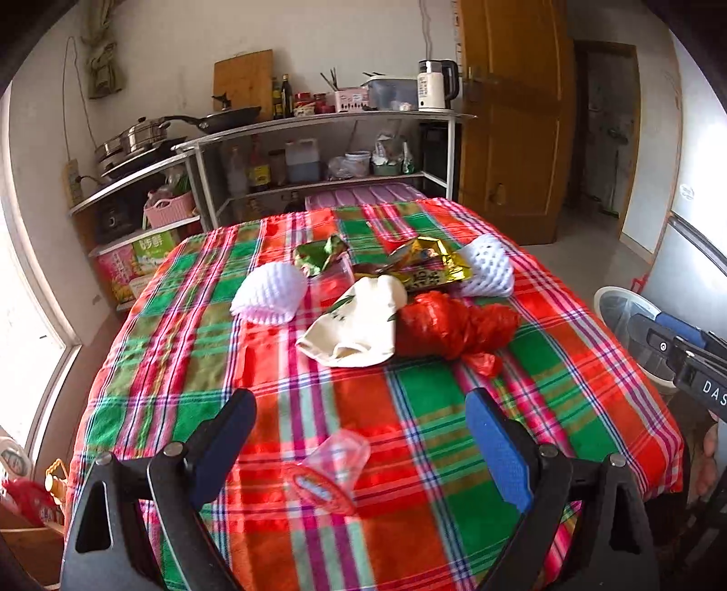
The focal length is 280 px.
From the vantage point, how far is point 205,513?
126 mm

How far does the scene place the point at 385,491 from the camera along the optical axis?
0.142 m

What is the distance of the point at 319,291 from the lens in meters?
0.304

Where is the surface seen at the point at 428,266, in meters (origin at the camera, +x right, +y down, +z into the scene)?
(0.073, -0.049, 0.286)

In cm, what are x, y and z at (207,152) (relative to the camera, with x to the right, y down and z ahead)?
(-62.3, -65.9, 88.3)

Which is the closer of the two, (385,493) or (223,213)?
(385,493)

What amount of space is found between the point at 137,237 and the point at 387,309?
1233mm

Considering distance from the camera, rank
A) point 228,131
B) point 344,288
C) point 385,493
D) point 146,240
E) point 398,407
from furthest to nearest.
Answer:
point 146,240
point 228,131
point 344,288
point 398,407
point 385,493

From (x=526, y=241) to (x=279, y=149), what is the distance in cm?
146.4

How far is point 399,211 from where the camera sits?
0.483 m

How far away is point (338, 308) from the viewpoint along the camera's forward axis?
244 millimetres

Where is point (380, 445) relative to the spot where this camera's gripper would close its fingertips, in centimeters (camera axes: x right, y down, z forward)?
(1.4, 5.1, 3.8)

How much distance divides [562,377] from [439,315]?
132 millimetres

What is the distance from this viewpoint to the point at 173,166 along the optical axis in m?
0.807

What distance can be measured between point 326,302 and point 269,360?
0.089m

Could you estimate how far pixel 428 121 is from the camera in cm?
121.4

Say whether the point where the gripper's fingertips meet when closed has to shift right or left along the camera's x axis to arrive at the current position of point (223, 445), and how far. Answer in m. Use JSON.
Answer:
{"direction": "left", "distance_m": 0.044}

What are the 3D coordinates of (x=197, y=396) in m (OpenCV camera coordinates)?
(-0.137, 0.070, 0.201)

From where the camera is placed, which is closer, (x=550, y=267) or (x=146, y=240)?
(x=146, y=240)

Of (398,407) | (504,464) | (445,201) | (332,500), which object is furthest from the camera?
(445,201)

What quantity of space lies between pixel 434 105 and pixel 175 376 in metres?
1.141

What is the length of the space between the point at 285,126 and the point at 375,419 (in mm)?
1050

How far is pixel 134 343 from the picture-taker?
0.810 feet

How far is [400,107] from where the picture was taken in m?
0.939

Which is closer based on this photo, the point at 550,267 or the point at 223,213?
the point at 223,213

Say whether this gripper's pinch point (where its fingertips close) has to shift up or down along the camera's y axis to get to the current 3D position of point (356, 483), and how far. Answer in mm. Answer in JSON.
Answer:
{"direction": "down", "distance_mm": 68}

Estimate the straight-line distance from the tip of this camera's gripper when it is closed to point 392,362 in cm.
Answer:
9.7
